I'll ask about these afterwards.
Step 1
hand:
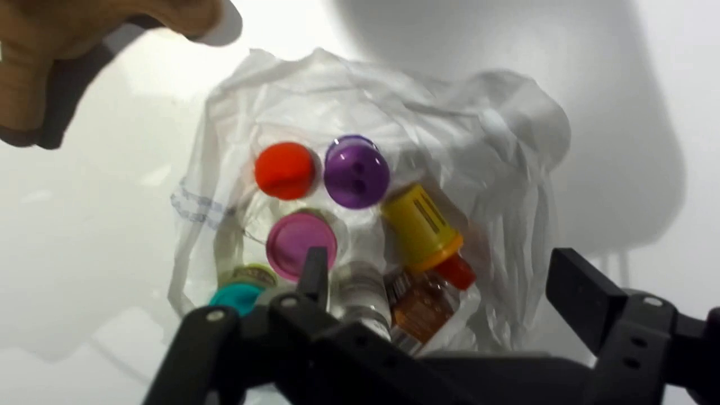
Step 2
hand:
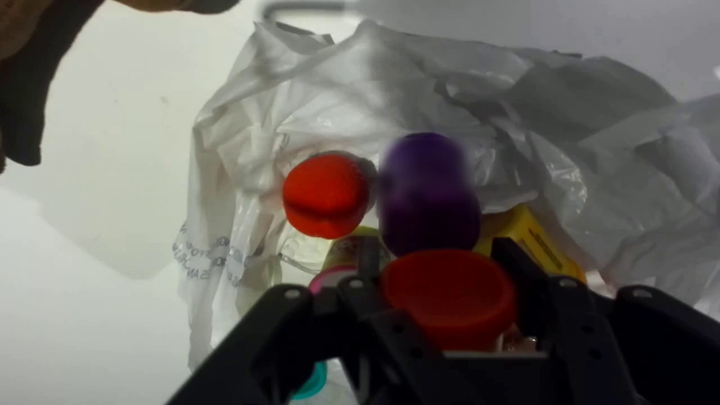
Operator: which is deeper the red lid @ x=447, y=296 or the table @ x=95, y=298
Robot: The table.
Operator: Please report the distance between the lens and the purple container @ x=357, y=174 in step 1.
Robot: 0.278 m.
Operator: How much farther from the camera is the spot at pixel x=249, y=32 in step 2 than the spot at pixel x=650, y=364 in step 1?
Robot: 0.116 m.
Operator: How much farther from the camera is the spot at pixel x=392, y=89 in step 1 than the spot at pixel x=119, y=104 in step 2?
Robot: 0.096 m.
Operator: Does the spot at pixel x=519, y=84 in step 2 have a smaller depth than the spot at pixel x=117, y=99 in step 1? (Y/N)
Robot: Y.
